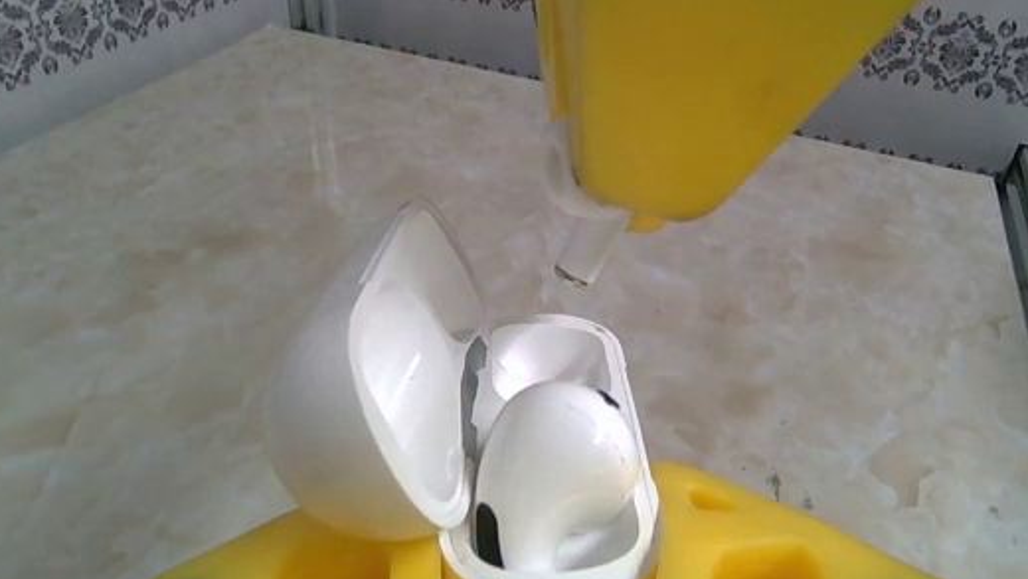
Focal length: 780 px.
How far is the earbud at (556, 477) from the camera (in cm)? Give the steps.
Real span ≈ 1.4 cm
Opposite edges: (479, 470), (635, 485)
Span in pixels = √((635 − 479)² + (485 − 470)²) = 157 px
Depth = focal length × real span ÷ span in pixels = 780 × 1.4 ÷ 157 = 7.0 cm
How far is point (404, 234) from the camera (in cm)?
8.9
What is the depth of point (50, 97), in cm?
61.2
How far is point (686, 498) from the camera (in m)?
0.078
